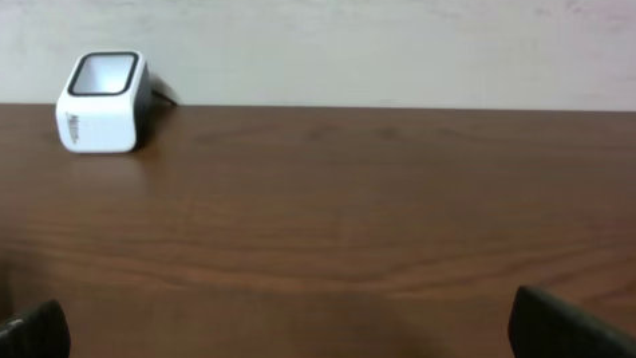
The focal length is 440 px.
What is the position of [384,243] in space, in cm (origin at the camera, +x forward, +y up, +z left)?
(36.9, -5.4, -5.5)

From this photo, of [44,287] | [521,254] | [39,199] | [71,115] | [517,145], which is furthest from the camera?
[517,145]

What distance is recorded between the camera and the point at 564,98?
60.1 centimetres

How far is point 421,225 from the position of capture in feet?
1.283

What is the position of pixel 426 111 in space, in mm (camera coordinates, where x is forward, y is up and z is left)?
(599, 90, -145)

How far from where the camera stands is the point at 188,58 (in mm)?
567

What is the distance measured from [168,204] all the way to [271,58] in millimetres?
260

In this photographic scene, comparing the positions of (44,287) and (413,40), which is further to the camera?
(413,40)

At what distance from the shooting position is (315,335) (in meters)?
0.287

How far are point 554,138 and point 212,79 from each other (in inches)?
17.24

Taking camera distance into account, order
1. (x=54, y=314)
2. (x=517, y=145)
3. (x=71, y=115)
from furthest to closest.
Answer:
(x=517, y=145), (x=71, y=115), (x=54, y=314)

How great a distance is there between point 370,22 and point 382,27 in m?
0.017

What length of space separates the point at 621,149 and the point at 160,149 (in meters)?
0.532

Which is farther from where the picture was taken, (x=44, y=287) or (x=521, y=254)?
(x=521, y=254)

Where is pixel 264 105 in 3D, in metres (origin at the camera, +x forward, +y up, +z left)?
(0.605, 0.103, 0.076)

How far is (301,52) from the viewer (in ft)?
1.856

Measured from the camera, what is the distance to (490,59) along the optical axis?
57.2cm

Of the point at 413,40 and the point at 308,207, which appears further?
the point at 413,40

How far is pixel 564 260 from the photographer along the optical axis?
1.183ft

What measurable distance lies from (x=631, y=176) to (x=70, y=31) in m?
0.684

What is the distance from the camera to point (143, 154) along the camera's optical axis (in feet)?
1.572

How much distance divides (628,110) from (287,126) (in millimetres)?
457

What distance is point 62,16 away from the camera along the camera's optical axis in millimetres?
537
